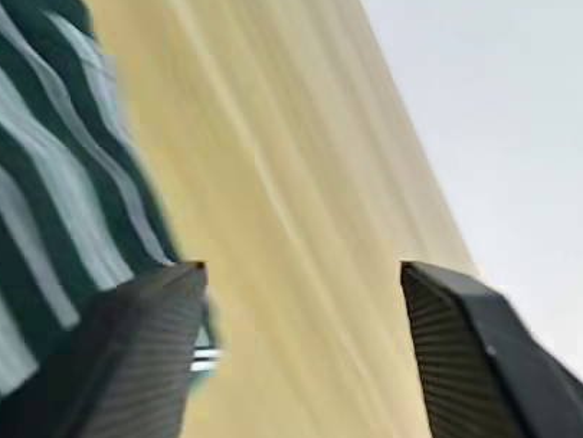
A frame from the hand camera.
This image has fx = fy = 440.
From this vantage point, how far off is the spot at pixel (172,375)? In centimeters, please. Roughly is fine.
8 centimeters.
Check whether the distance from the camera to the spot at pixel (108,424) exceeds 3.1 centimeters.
Yes.
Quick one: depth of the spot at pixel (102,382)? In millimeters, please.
56 millimeters.
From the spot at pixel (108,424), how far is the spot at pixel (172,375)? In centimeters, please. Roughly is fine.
2 centimeters.
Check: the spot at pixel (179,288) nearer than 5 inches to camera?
Yes.
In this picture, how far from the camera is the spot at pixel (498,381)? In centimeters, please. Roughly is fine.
6 centimeters.
